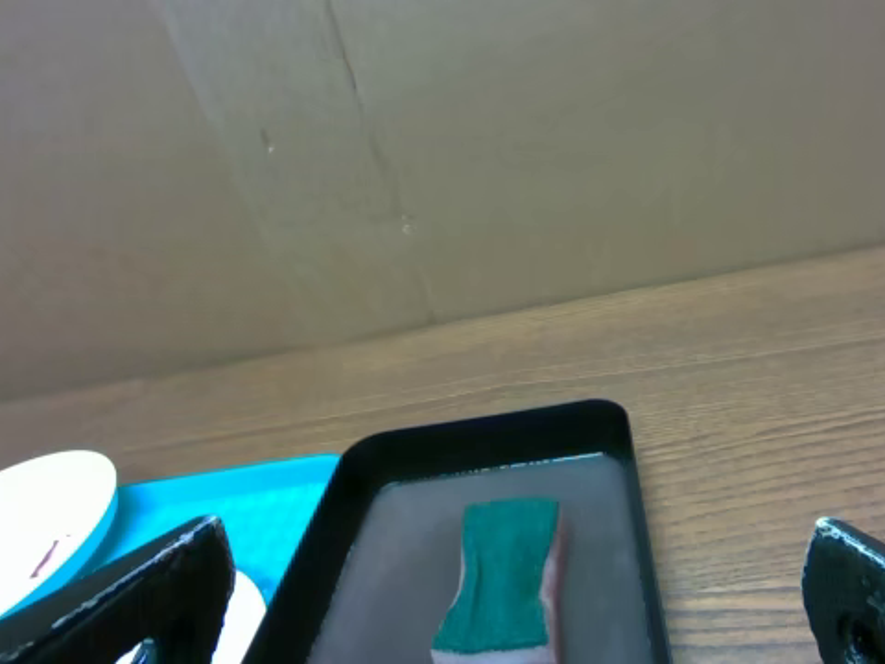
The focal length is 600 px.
fingertips—the black tray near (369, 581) distance?
A. 573 millimeters
B. 137 millimeters
C. 280 millimeters
C
fingertips—the green sponge distance?
A. 187 millimeters
B. 24 millimeters
C. 48 millimeters
D. 95 millimeters
A
